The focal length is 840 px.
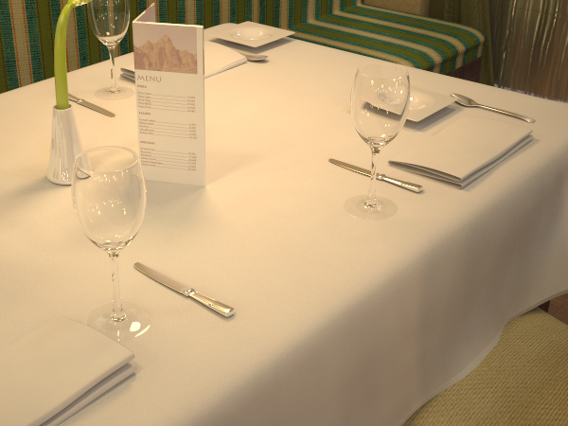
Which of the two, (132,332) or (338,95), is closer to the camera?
(132,332)

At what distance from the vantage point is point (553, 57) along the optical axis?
377 cm

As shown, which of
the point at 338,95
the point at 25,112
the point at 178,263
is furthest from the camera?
the point at 338,95

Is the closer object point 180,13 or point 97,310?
point 97,310

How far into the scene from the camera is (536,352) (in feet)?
4.81

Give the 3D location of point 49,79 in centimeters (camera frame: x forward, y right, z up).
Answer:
(183, -52, 30)

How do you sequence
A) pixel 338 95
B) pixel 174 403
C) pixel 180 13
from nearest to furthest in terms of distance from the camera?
pixel 174 403 < pixel 338 95 < pixel 180 13

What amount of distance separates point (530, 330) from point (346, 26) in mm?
2381

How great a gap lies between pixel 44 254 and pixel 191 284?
229 mm

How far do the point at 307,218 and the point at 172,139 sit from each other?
26cm

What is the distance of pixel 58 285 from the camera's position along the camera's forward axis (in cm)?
112

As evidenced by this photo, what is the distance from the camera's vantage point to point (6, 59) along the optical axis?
253 centimetres

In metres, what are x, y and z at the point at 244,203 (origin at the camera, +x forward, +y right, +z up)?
(1.35, -0.06, 0.02)

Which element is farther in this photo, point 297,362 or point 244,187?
point 244,187

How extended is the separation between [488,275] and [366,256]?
11.8 inches

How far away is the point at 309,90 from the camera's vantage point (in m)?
1.81

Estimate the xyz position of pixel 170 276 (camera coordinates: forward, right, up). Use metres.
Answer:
(1.15, -0.16, -0.09)

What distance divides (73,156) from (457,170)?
2.10 ft

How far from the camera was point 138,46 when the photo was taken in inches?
51.3

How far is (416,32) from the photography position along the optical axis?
11.9 ft

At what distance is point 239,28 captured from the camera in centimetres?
214

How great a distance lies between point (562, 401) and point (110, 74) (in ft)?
3.76

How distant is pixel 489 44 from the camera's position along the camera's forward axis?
3.81 m
